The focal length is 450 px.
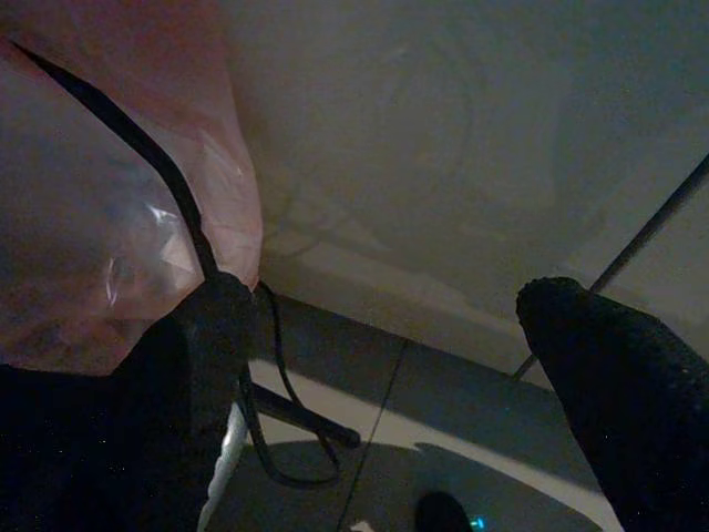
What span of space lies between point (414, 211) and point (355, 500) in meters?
0.405

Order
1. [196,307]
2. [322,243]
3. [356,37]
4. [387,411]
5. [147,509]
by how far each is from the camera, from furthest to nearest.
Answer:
[387,411]
[322,243]
[356,37]
[196,307]
[147,509]

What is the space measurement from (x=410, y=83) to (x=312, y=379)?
46.8 centimetres

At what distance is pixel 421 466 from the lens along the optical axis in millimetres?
579

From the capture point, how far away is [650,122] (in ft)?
0.681

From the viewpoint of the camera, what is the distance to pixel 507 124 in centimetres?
24.5

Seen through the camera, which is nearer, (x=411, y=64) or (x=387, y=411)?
(x=411, y=64)

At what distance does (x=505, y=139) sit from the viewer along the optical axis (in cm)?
25.5

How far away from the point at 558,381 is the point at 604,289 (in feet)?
1.018

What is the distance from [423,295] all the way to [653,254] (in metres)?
0.271

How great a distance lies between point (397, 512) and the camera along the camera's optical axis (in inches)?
22.11

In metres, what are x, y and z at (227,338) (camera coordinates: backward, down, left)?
(-0.087, 0.013, 0.025)

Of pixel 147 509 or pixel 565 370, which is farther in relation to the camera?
pixel 565 370

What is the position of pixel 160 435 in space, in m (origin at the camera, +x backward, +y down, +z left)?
(-0.065, 0.024, 0.029)

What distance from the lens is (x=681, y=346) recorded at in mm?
67

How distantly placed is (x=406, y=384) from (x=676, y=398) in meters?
0.571

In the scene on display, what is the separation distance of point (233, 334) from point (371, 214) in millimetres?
316

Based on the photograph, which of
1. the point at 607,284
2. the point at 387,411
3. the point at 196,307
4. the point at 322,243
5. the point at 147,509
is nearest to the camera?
the point at 147,509

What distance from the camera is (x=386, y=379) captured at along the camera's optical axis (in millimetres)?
618

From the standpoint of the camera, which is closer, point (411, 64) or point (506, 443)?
point (411, 64)

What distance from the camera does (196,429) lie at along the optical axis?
0.236ft

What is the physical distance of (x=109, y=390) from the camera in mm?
68

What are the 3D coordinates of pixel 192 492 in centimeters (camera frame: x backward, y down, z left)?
(-7.0, 3.5, 2.6)
